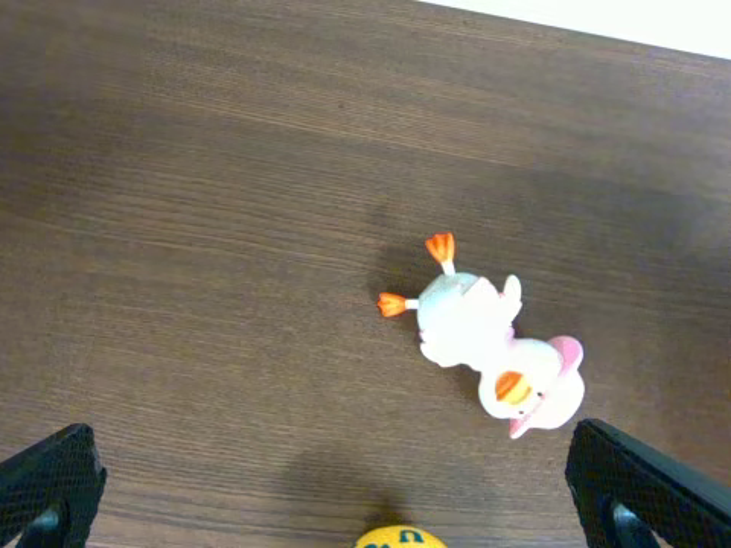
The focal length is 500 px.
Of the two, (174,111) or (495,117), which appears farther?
(495,117)

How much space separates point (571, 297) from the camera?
0.355 meters

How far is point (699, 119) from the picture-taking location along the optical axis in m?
0.428

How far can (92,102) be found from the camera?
347 millimetres

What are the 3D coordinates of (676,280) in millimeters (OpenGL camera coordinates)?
(228, -5, -372)

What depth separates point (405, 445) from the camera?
0.304 m

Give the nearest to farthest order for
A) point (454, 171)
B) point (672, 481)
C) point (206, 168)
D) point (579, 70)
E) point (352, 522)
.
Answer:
point (672, 481), point (352, 522), point (206, 168), point (454, 171), point (579, 70)

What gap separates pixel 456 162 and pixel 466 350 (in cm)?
15.6

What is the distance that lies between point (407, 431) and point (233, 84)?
280 mm

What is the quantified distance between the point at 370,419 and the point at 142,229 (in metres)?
0.194

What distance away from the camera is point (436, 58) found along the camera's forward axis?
0.408 metres

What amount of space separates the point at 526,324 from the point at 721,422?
5.69 inches

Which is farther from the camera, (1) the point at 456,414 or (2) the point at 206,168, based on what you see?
(2) the point at 206,168

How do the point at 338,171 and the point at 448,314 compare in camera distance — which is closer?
the point at 448,314

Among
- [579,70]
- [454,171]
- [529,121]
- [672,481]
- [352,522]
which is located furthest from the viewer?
[579,70]

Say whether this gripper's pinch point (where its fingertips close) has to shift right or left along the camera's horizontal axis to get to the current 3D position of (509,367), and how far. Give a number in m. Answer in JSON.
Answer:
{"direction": "right", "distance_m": 0.085}

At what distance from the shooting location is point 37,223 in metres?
0.312

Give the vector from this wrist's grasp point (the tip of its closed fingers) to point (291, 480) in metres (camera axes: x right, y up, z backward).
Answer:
(-0.037, -0.087, -0.192)

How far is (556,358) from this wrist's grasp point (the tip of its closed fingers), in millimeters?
212

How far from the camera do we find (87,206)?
0.322 meters

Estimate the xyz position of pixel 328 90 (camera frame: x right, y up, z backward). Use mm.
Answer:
(-29, 142, -381)

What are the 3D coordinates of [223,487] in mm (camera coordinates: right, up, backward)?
(-82, -123, -280)

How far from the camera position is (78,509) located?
0.084m

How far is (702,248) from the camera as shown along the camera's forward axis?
1.265 ft

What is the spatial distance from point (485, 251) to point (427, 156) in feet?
0.278

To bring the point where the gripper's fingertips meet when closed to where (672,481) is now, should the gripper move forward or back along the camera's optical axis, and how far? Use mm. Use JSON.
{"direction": "back", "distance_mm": 24}

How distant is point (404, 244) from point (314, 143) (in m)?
0.101
